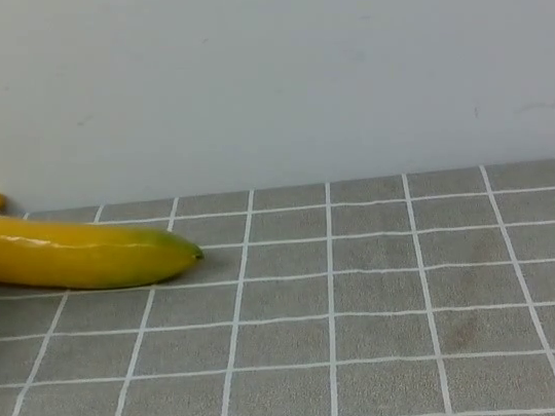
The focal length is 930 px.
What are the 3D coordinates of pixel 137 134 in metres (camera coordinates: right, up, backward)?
(-0.080, 0.042, -0.535)

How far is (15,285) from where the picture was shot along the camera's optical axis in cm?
47.4

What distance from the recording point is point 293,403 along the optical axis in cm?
36.6

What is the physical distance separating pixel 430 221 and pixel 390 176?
60mm

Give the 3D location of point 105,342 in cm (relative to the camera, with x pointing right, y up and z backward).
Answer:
(-7.9, -6.2, -42.0)

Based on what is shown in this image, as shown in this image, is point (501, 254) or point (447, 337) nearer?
point (447, 337)

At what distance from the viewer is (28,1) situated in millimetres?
498

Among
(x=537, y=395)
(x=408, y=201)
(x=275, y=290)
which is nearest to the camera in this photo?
(x=537, y=395)

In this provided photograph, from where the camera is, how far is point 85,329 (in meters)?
0.431

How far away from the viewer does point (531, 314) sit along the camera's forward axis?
0.399 meters

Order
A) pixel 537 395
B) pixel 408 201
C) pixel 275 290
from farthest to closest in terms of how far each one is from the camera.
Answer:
pixel 408 201
pixel 275 290
pixel 537 395

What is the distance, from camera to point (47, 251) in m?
0.456

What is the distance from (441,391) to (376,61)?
21.0 centimetres

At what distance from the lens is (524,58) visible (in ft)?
1.657

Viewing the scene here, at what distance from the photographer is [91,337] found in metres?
0.425

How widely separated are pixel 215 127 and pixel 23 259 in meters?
0.136

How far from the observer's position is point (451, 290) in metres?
0.423

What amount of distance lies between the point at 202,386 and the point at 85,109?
210mm

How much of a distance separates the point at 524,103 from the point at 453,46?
0.170 ft

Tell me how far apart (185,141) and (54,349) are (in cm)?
16.3

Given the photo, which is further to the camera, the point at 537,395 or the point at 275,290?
the point at 275,290

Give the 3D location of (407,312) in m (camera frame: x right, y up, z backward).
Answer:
(0.058, -0.047, -0.413)

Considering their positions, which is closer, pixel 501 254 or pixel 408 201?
pixel 501 254
